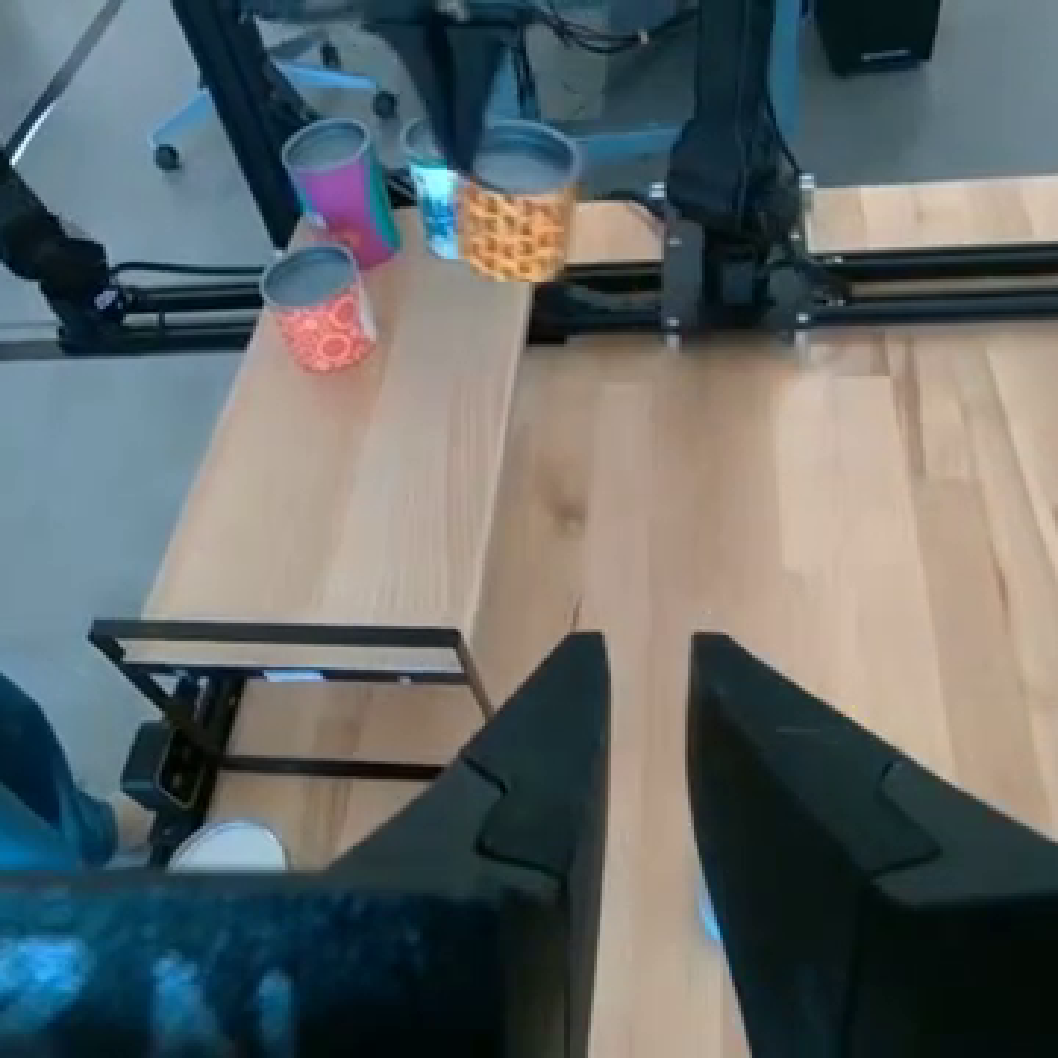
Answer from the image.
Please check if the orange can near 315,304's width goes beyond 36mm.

Yep

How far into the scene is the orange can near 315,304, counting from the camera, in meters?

Around 0.598m.

